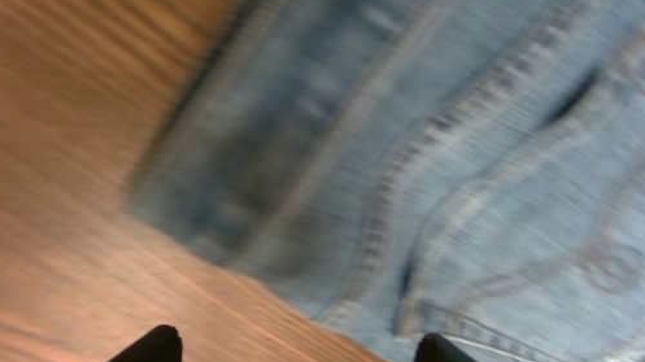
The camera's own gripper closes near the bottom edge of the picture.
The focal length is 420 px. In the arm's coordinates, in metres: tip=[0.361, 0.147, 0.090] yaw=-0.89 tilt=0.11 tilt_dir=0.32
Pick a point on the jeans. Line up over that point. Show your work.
Jeans: pixel (431, 158)
Spot straight below the gripper: (290, 201)
Error right in the picture ~ 0.054 m
Error up in the picture ~ 0.025 m
Picture right, in the arm's axes = (cos(yaw), sin(yaw)) = (cos(-0.89), sin(-0.89)) = (0.629, -0.777)
Picture up, in the arm's axes = (-sin(yaw), cos(yaw)) = (0.777, 0.629)
Move = error right * picture right + error up * picture up = 0.054 * (0.629, -0.777) + 0.025 * (0.777, 0.629) = (0.053, -0.026) m
Target = tip + move = (0.361, 0.147) + (0.053, -0.026) = (0.414, 0.121) m
Distance to move = sqrt(0.053**2 + (-0.026)**2) = 0.059 m
Lined up before the move (within 0.02 m)? 0.059 >= 0.02, so no
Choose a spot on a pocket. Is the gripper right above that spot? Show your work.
Pocket: pixel (566, 248)
Spot straight below the gripper: (290, 201)
Error right in the picture ~ 0.123 m
Error up in the picture ~ -0.018 m
Picture right, in the arm's axes = (cos(yaw), sin(yaw)) = (cos(-0.89), sin(-0.89)) = (0.629, -0.777)
Picture up, in the arm's axes = (-sin(yaw), cos(yaw)) = (0.777, 0.629)
Move = error right * picture right + error up * picture up = 0.123 * (0.629, -0.777) + (-0.018) * (0.777, 0.629) = (0.063, -0.107) m
Target = tip + move = (0.361, 0.147) + (0.063, -0.107) = (0.424, 0.040) m
Distance to move = sqrt(0.063**2 + (-0.107)**2) = 0.124 m
Lined up (within 0.02 m)? 0.124 >= 0.02, so no
